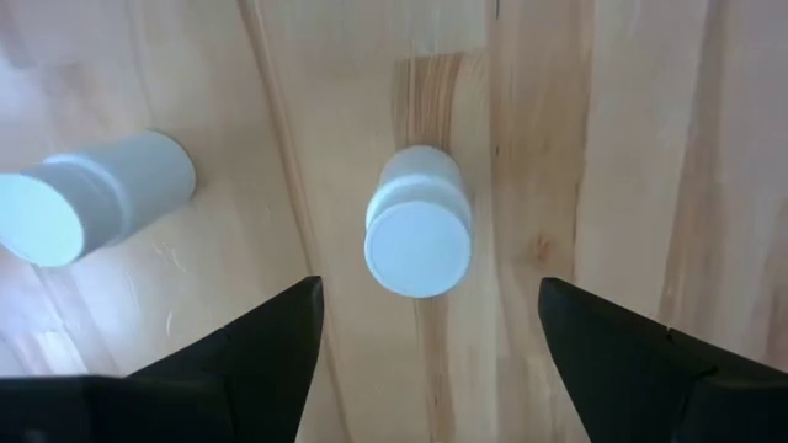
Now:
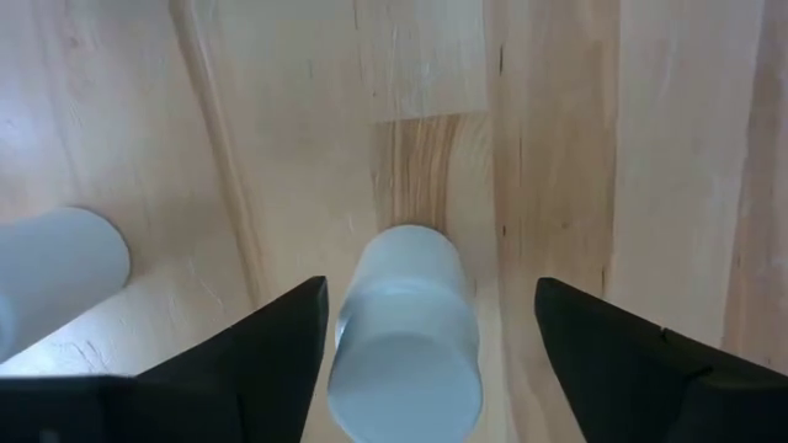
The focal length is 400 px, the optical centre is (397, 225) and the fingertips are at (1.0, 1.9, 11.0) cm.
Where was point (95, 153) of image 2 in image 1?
[165, 84]
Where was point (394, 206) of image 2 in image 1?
[408, 129]
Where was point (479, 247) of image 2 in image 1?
[476, 164]
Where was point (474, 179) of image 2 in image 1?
[474, 107]
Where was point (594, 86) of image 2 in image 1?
[573, 29]
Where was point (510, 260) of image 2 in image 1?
[501, 175]
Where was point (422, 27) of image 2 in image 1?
out of view
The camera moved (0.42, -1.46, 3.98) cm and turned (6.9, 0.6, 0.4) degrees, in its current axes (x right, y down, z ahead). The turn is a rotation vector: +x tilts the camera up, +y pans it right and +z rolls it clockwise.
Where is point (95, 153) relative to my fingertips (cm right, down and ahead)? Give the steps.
Match in image 1: (165, 84)
Lens distortion: small
Without the rotation = (165, 84) rotated by (-6.9, -0.6, -0.4) degrees = (167, 137)
Disparity in x = 167 − 95 = 72 px
Pixels from centre = 167 − 397 = -230 px
Depth = (focal length × move right − pixels from centre × move ahead) ÷ disparity = (400 × 0.42 − (-230) × 3.98) ÷ 72 = (168 − (-915.4)) ÷ 72 = 1083.4 ÷ 72 = 15.0 cm
Right of the camera ≈ -11.5 cm
Down from the camera ≈ -2.7 cm
From the fingertips = (right, down, depth) − fingertips = (-11.5, -2.7, 15.0) − (1.0, 1.9, 11.0) = (-12.5, -4.6, 4.0) cm
Is that point where the fingertips would close? no
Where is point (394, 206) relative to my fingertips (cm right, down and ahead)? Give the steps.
Match in image 1: (408, 129)
Lens distortion: small
Without the rotation = (408, 129) rotated by (-6.9, -0.6, -0.4) degrees = (403, 179)
Disparity in y = 179 − 206 = -27 px
Pixels from centre = 179 − 225 = -46 px
Depth = (focal length × move down − pixels from centre × move ahead) ÷ disparity = (400 × (-1.46) − (-46) × 3.98) ÷ (-27) = (-584 − (-183.08)) ÷ (-27) = -400.92 ÷ (-27) = 14.8 cm
Right of the camera = (x − centre x) × depth ÷ focal length = (394 − 397) × 14.8 ÷ 400 = -0.1 cm
Down from the camera = (y − centre y) × depth ÷ focal length = (206 − 225) × 14.8 ÷ 400 = -0.7 cm
From the fingertips = (right, down, depth) − fingertips = (-0.1, -0.7, 14.8) − (1.0, 1.9, 11.0) = (-1.1, -2.6, 3.8) cm
Is that point where the fingertips would close? no
